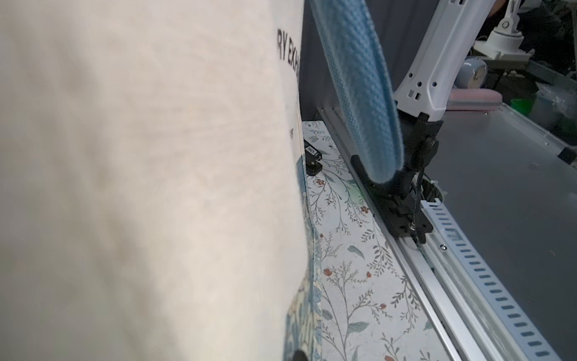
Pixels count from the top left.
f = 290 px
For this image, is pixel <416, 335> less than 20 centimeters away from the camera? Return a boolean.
False
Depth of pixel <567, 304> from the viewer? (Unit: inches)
15.6 inches.
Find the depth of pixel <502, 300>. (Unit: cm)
39.1 centimeters.
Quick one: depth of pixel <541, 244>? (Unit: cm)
47.7 centimeters.
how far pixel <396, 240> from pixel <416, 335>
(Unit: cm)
14.1 centimeters.
